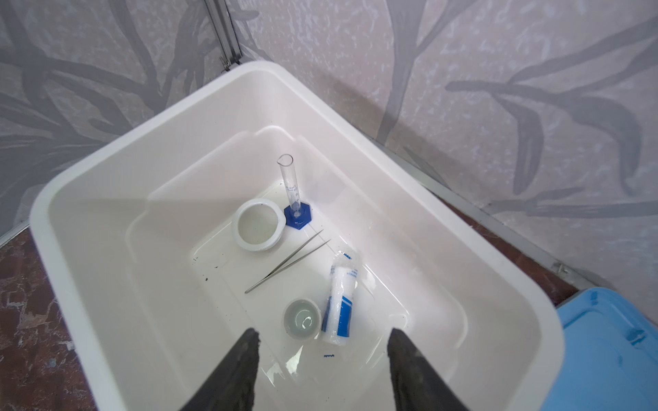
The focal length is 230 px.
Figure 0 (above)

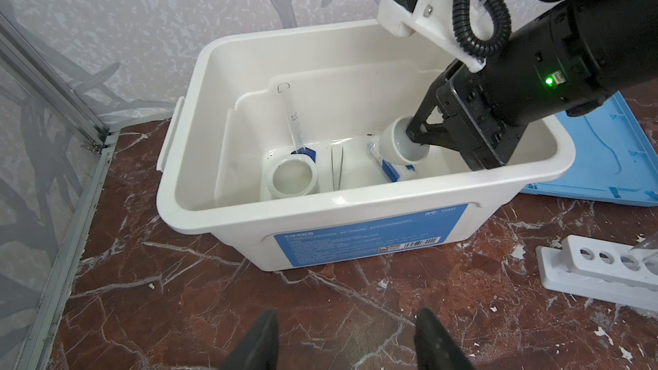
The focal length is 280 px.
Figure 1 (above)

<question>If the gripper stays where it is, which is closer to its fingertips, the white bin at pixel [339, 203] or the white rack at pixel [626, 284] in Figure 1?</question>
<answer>The white bin</answer>
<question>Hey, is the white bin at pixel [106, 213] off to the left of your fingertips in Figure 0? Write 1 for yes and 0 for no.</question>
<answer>1</answer>
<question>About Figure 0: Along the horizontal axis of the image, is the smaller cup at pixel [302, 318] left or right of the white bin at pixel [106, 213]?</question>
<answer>Right</answer>
